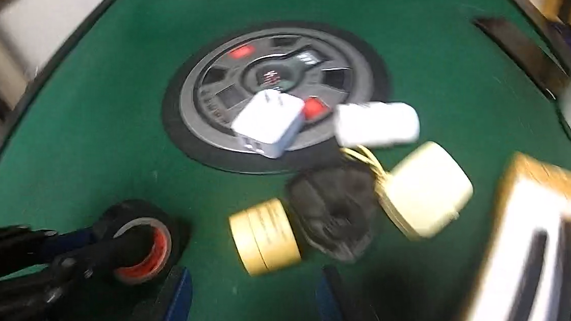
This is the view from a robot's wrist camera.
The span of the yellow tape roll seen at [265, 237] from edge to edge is 3.4cm.
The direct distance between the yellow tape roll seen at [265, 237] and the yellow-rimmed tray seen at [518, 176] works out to 19.1cm.
